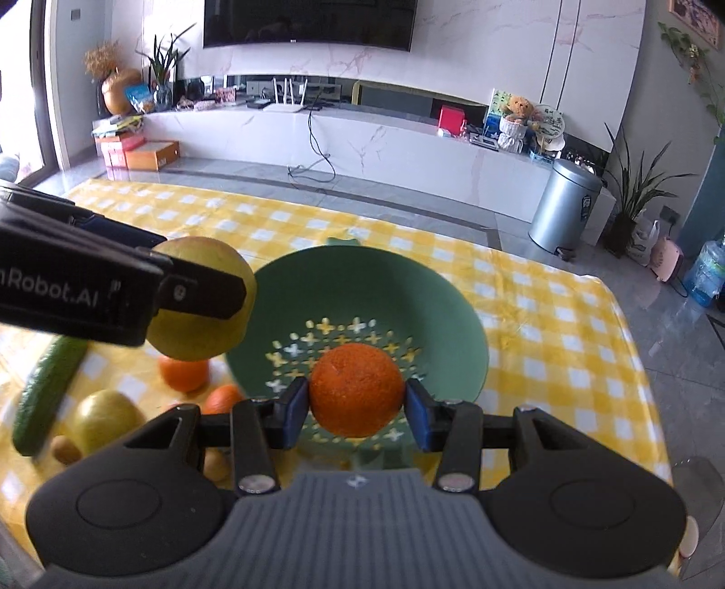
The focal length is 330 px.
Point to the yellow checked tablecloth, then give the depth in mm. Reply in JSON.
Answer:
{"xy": [567, 354], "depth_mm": 351}

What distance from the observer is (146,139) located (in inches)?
68.88

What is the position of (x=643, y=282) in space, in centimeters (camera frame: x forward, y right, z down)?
(133.5, 153.3, -11.8)

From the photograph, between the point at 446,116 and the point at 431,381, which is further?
the point at 446,116

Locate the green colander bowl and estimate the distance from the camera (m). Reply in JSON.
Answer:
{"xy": [408, 290], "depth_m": 0.318}

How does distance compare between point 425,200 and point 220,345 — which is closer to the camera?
point 220,345

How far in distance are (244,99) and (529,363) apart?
2.082 meters

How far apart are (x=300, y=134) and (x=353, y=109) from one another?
1.066ft

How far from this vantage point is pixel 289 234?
470 millimetres

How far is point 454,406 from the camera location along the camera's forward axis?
9.8cm

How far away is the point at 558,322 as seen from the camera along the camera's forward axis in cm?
39.1

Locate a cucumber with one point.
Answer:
[45, 399]

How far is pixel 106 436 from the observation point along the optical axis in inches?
6.90

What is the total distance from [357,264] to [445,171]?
55.89 inches

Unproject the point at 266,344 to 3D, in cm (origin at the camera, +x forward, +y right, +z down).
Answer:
(29.7, -8.1, 3.5)

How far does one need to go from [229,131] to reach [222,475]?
1891mm

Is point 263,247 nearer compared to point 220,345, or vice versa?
point 220,345

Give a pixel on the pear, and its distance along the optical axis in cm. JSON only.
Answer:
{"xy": [198, 336], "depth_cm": 13.8}

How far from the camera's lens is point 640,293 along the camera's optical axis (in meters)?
1.255

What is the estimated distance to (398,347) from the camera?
0.334m

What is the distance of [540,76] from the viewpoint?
1249 mm
